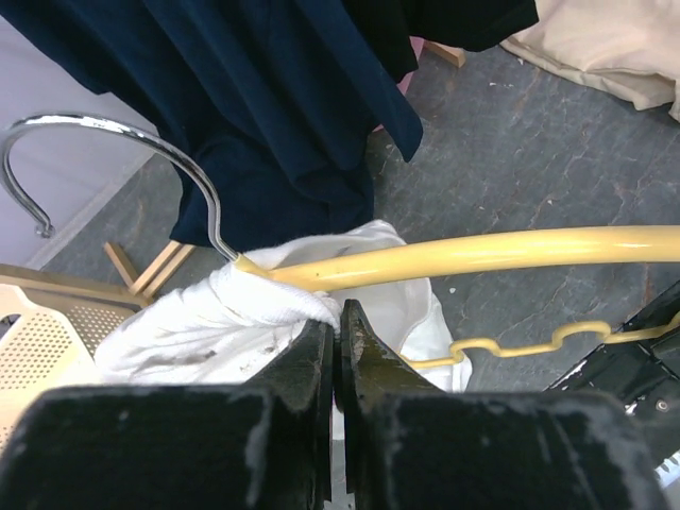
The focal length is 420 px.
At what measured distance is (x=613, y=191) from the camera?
0.477 meters

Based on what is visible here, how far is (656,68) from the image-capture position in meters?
0.442

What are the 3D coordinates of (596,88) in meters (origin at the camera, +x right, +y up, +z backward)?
(0.311, 0.206, -0.510)

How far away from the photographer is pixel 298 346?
0.323 ft

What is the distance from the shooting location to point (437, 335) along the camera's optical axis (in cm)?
47.8

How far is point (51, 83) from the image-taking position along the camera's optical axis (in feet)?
1.939

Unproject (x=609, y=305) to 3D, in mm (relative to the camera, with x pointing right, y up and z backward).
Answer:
(288, -56, -451)

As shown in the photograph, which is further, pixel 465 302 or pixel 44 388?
pixel 44 388

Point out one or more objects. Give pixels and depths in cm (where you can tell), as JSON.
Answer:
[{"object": "hook", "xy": [105, 124]}, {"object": "t-shirt", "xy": [239, 320], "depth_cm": 13.6}]

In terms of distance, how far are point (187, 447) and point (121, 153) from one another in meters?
0.830

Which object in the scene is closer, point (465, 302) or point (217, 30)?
point (217, 30)

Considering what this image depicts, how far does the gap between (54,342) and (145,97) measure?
0.414 metres

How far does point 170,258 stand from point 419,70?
18.75 inches

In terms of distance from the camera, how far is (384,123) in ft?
1.111

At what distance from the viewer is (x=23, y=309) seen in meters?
0.572

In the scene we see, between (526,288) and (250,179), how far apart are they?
1.277ft

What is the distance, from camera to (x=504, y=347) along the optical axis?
477 mm

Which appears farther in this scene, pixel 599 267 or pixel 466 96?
pixel 466 96
